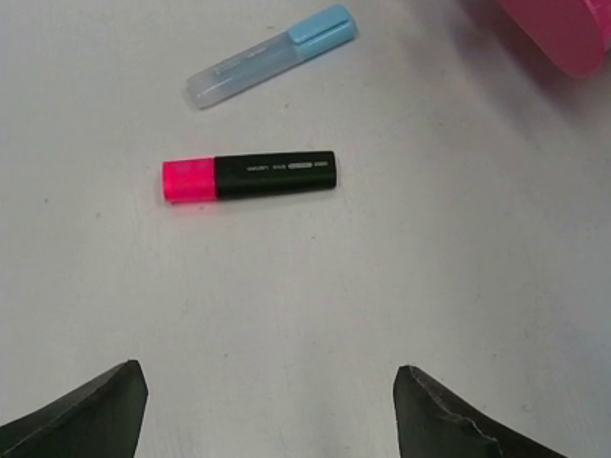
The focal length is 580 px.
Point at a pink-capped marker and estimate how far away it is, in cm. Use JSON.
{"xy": [257, 174], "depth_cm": 34.6}
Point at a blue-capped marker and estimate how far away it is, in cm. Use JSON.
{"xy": [329, 28], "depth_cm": 37.5}
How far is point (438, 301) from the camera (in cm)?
32.6
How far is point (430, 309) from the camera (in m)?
0.325
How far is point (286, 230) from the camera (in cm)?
34.8
